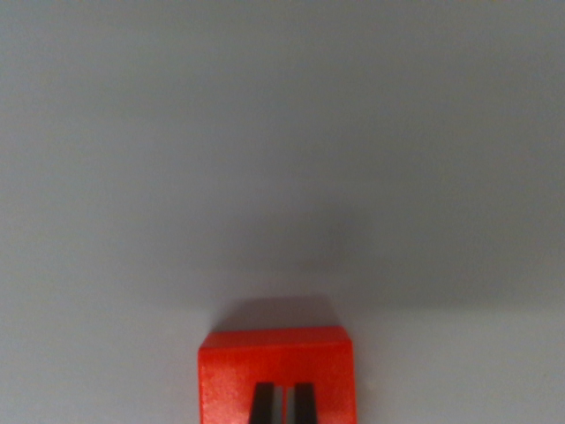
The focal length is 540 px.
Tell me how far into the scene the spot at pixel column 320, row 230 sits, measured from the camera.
Roughly 17.0 cm from the viewpoint.

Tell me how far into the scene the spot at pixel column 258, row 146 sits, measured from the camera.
Roughly 16.9 cm from the viewpoint.

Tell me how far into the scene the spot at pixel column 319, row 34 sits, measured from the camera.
Roughly 16.8 cm from the viewpoint.

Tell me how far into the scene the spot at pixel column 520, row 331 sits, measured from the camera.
Roughly 17.2 cm from the viewpoint.

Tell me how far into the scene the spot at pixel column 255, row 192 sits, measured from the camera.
Roughly 16.9 cm from the viewpoint.

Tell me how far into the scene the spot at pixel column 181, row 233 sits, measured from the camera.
Roughly 16.9 cm from the viewpoint.

